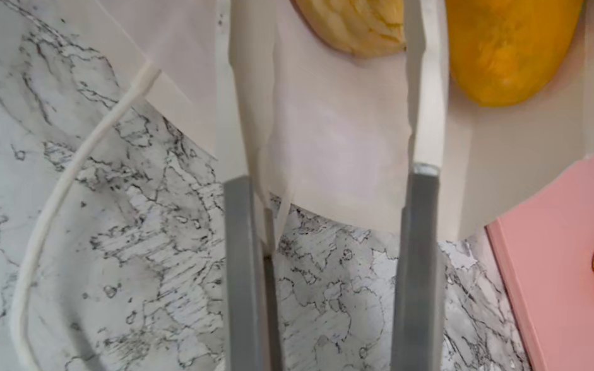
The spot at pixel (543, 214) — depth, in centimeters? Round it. I'd say 27 centimeters.
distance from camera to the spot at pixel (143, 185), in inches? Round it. 6 inches.
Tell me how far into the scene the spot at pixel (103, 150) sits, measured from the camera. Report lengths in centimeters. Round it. Looks like 16 centimeters.
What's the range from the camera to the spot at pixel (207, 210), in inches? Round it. Its depth is about 7 inches.
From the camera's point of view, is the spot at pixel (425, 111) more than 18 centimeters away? Nope
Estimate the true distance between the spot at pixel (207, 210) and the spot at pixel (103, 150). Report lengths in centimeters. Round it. My estimate is 4 centimeters.
